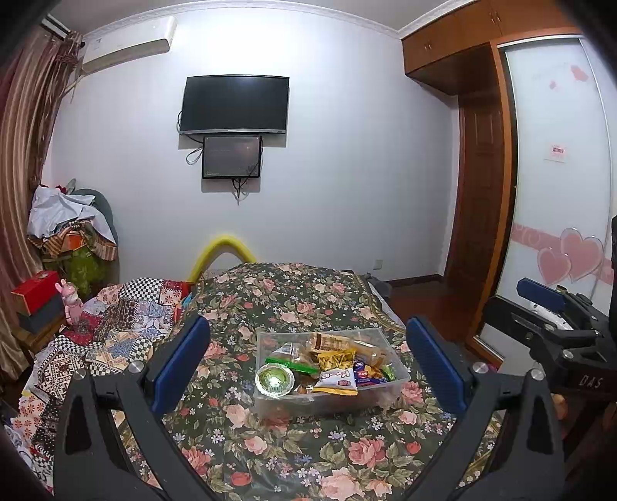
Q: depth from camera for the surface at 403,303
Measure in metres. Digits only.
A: 1.93
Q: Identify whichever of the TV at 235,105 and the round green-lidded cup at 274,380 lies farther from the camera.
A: TV
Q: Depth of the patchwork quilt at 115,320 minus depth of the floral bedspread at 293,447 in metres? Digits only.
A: 0.47
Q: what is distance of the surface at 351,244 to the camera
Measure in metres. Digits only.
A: 1.94
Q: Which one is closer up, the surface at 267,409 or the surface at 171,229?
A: surface at 267,409
